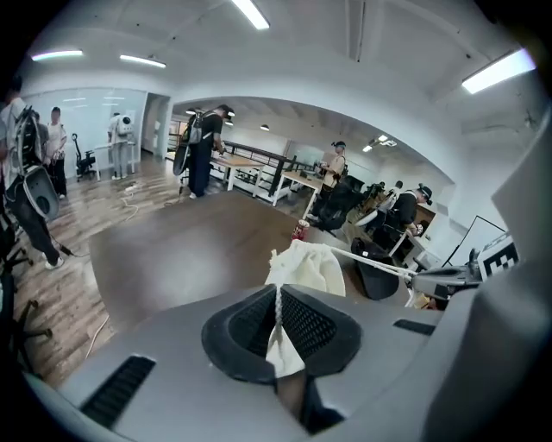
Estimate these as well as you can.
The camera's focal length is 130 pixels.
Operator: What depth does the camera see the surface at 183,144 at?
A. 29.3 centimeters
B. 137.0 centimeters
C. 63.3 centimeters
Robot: B
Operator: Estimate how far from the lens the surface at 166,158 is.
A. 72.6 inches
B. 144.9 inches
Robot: B
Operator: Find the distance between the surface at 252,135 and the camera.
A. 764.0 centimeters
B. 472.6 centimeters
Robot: B
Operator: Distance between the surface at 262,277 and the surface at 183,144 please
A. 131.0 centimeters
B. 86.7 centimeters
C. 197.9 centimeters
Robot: C
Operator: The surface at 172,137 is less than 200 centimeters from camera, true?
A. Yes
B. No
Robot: B
